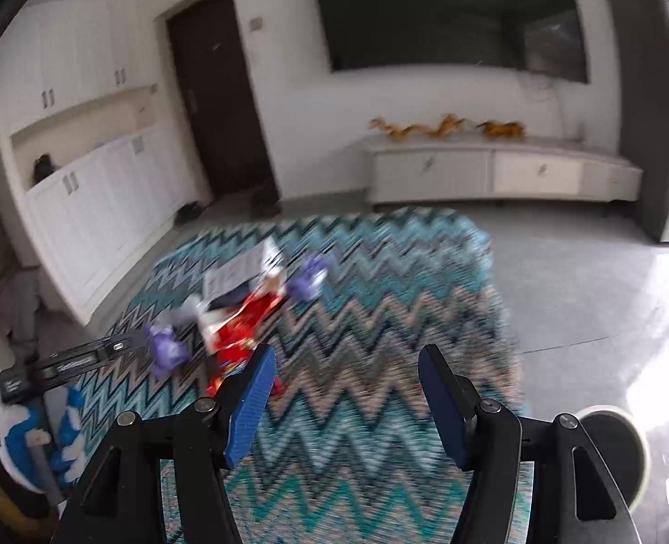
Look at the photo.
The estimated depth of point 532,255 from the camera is 1.02 m.
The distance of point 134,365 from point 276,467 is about 0.27 m.
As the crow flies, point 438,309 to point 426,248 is 0.13 m.
